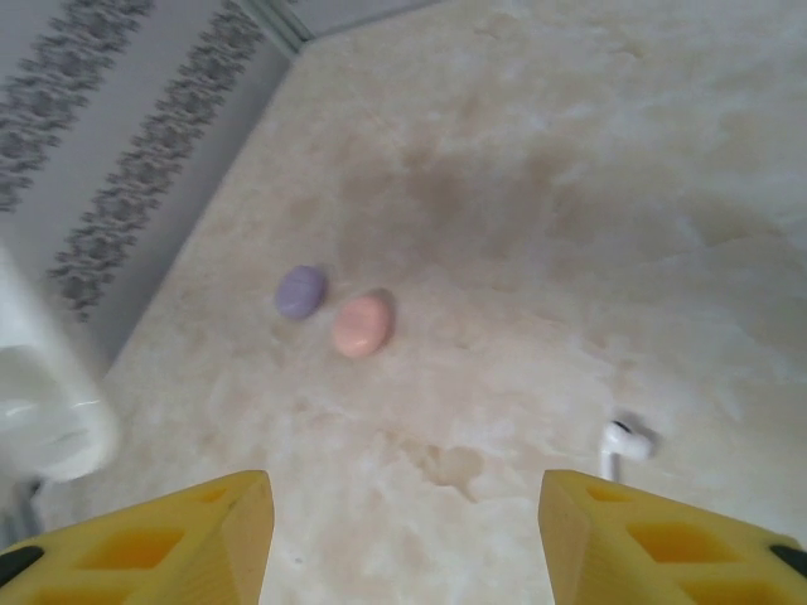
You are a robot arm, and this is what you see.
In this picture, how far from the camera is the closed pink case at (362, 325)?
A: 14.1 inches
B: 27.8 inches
A

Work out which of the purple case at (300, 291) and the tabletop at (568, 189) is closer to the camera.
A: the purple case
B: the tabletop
B

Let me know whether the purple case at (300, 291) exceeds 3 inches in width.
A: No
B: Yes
A

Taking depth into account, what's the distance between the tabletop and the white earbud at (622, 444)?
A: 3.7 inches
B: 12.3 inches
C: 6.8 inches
C

